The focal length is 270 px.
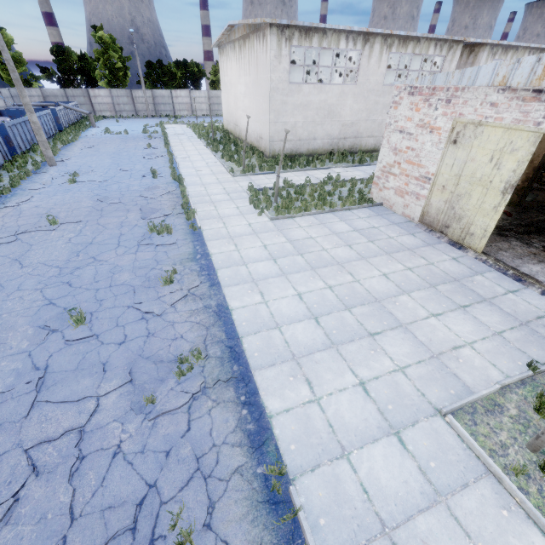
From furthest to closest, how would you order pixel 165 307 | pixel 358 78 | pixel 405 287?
pixel 358 78 > pixel 405 287 > pixel 165 307

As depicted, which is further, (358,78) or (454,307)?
(358,78)

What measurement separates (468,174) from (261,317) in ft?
29.1

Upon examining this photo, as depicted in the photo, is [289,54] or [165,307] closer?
[165,307]

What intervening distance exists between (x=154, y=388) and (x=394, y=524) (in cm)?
445

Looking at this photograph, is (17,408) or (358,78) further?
(358,78)

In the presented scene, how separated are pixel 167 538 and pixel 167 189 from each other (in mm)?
14760

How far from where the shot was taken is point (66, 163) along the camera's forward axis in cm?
1919

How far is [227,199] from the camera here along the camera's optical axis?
45.8 ft

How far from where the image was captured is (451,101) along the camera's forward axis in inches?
379

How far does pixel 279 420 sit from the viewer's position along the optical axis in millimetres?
4891

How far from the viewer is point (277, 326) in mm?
6766

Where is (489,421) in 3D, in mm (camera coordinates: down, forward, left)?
(2697, 4945, -3933)

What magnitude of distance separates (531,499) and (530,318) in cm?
481

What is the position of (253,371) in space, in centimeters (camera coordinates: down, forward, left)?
(207, 570, 40)

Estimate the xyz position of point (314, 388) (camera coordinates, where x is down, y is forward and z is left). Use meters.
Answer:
(2.31, 5.41, -0.84)

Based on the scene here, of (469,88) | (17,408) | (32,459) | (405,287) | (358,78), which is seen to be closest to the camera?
(32,459)

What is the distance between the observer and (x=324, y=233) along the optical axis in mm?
11000

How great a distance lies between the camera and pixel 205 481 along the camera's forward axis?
4121 mm

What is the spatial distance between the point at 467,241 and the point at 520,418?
22.4ft

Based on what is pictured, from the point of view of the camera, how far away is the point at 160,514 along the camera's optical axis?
380cm

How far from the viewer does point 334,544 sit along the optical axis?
358 centimetres

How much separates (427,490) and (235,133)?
31537mm
